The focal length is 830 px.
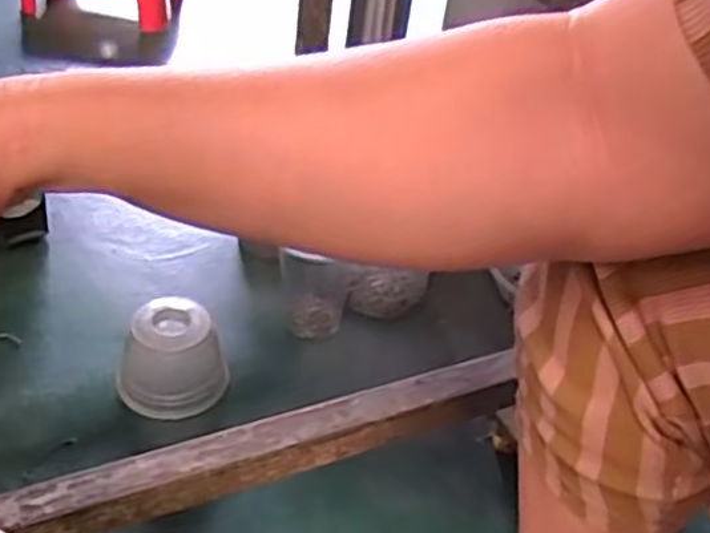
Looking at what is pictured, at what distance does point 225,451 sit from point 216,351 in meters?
0.224

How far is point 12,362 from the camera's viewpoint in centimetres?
78.5

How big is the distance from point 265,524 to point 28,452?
215 mm

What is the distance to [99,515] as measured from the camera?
48.9cm

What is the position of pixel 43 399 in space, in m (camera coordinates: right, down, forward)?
(-0.285, 0.122, 0.750)

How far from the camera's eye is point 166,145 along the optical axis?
0.284 m

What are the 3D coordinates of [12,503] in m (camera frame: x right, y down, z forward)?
(-0.201, 0.139, 0.479)

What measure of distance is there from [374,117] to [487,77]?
0.133 ft

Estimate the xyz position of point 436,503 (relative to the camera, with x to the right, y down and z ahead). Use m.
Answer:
(0.071, 0.206, 0.727)

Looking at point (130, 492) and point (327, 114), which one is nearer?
point (327, 114)

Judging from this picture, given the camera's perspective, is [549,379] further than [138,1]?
No

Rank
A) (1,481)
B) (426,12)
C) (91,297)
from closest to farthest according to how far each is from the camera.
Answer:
(1,481)
(91,297)
(426,12)

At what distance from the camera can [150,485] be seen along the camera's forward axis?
50.1 cm

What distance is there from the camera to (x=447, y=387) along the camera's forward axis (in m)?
0.595

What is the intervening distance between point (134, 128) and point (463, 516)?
54.0cm

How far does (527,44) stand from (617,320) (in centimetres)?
12.2

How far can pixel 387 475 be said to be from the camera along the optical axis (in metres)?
0.738

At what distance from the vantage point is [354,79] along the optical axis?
0.296 meters

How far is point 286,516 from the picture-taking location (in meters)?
0.680

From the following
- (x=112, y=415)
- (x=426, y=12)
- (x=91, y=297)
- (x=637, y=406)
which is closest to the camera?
(x=637, y=406)

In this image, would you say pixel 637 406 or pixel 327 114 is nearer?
pixel 327 114

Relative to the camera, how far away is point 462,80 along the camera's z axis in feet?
0.949

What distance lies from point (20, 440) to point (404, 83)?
0.564 meters
